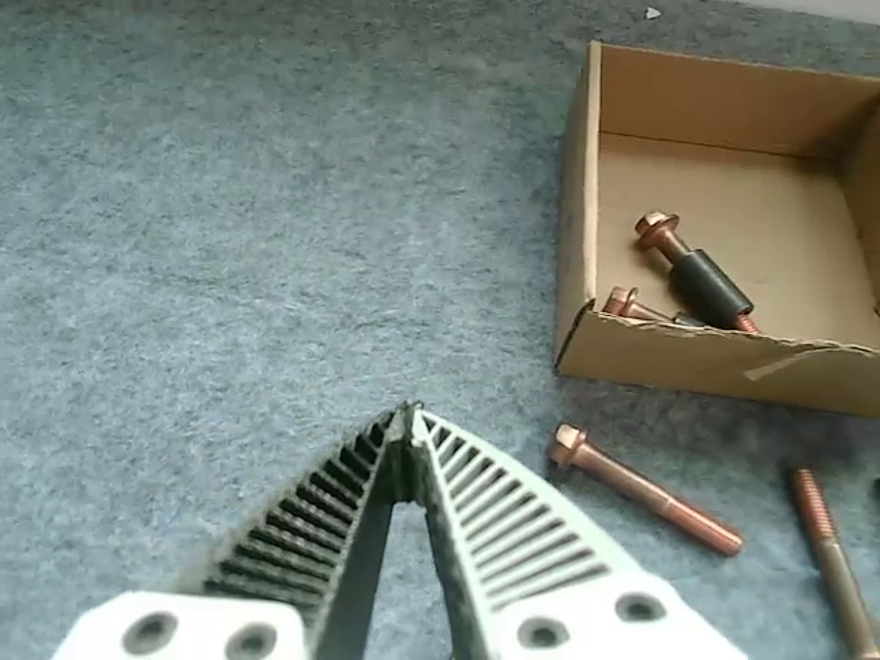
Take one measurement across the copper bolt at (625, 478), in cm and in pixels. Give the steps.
Actual size ≈ 7.4 cm
Opposite edges: (553, 440), (741, 539)
Size in pixels = √((741 − 553)² + (539 − 440)²) = 212 px
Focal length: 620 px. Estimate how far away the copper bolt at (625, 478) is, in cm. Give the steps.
Depth = focal length × actual size ÷ size in pixels = 620 × 7.4 ÷ 212 = 21.6 cm
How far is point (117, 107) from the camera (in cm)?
33.4
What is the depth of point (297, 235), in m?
0.290
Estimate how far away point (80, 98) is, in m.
0.337
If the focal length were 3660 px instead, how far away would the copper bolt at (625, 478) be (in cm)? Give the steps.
Depth = focal length × actual size ÷ size in pixels = 3660 × 7.4 ÷ 212 = 127.8 cm
